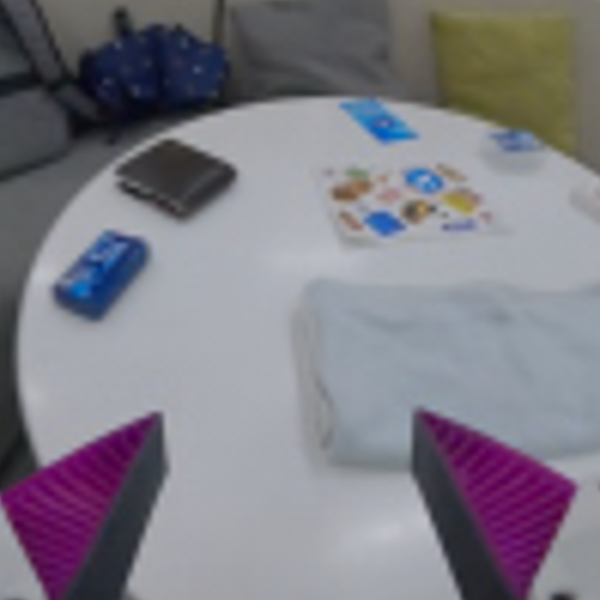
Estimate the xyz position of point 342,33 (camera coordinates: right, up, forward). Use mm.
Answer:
(107, 644, 1174)

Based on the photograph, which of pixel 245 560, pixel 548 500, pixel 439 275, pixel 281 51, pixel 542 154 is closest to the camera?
pixel 548 500

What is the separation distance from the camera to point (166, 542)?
1.043 ft

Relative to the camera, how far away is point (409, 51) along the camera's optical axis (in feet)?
4.306

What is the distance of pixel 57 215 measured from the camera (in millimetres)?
898

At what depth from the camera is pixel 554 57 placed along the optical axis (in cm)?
118.6

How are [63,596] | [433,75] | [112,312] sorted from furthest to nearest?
1. [433,75]
2. [112,312]
3. [63,596]

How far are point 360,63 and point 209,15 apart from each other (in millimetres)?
424

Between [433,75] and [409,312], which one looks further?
[433,75]

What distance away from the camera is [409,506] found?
0.357 meters

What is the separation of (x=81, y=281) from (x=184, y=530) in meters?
0.237

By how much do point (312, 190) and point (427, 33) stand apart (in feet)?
3.092

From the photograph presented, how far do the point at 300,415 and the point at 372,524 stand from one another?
0.104m

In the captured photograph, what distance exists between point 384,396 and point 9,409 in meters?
0.743

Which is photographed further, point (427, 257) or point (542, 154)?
point (542, 154)

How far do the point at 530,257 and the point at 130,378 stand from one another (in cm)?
44.6

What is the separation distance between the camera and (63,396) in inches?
15.12

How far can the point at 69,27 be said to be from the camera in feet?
3.544

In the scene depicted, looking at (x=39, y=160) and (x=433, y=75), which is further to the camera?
(x=433, y=75)

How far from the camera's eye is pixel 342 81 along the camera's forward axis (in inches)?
45.89

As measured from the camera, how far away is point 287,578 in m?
0.311

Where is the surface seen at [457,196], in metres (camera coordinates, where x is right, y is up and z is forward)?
(0.200, 0.126, 0.641)

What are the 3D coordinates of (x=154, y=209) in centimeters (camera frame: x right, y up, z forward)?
(-16.0, 9.7, 56.2)
